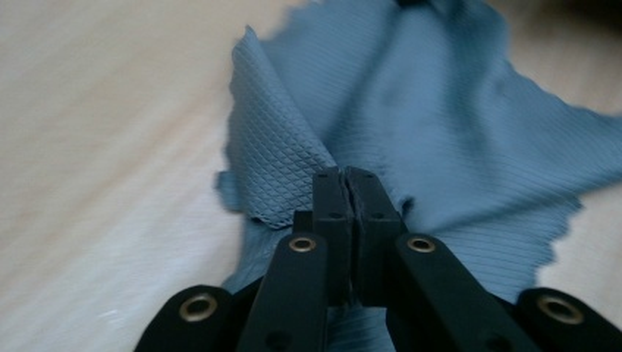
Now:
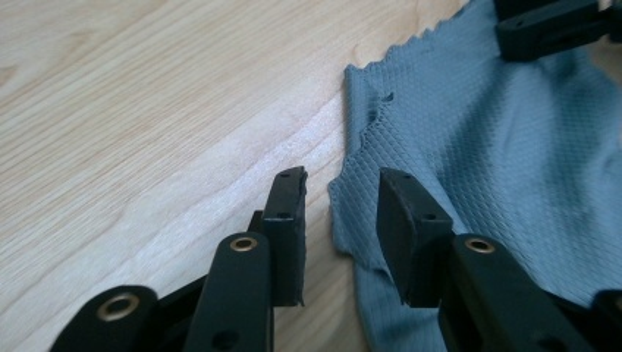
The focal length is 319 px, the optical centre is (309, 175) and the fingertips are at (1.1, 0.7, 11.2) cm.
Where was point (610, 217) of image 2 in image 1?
[505, 134]
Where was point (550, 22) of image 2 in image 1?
out of view
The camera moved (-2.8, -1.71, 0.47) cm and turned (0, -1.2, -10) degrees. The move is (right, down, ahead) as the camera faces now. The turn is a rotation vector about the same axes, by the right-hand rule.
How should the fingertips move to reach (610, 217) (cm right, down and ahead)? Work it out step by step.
Match in image 1: (505, 134)
Lens distortion: small
Without the rotation = (505, 134) rotated by (0, 1.2, 10) degrees = (519, 169)
Disparity in x = 519 - 610 = -91 px
Pixels from centre = 519 - 309 = 210 px
Depth = (focal length * move right - pixels from centre * move ahead) / disparity = (319 * (-2.8) - 210 * 0.47) / (-91) = (-893.2 - 98.7) / (-91) = -991.9 / (-91) = 10.9 cm
Right of the camera = (x - centre x) * depth / focal length = (610 - 309) * 10.9 / 319 = 10.3 cm
Down from the camera = (y - centre y) * depth / focal length = (217 - 175) * 10.9 / 319 = 1.4 cm
Offset = (right, down, depth) - fingertips = (10.3, 1.4, 10.9) - (1.1, 0.7, 11.2) = (9.2, 0.7, -0.3) cm
Would closing now pinch that exact spot? no
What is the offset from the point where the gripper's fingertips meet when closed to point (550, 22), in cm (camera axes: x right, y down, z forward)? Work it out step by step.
Match in image 1: out of view, so can't triangulate
Estimated depth ≈ 14.5 cm
Right of the camera ≈ 11.1 cm
Down from the camera ≈ -7.0 cm
Offset = (right, down, depth) - fingertips = (11.1, -7.0, 14.5) - (1.1, 0.7, 11.2) = (10.0, -7.7, 3.3) cm
Would closing now pinch that exact spot? no
